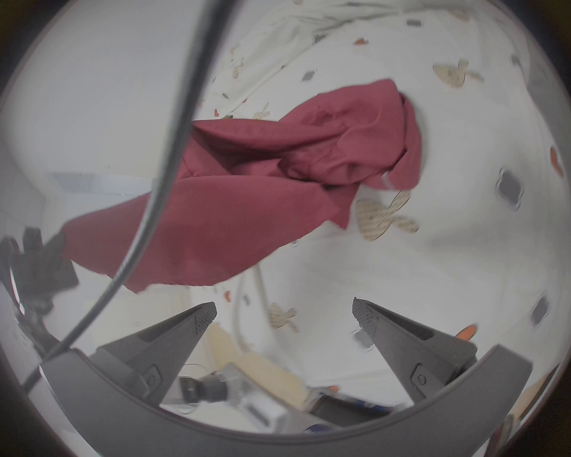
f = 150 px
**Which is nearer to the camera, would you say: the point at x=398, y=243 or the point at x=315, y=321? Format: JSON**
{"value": "point at x=398, y=243"}

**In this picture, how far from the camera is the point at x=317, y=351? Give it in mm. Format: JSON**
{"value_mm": 250}

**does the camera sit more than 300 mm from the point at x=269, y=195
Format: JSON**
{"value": false}

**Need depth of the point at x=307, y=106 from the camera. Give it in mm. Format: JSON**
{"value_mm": 184}

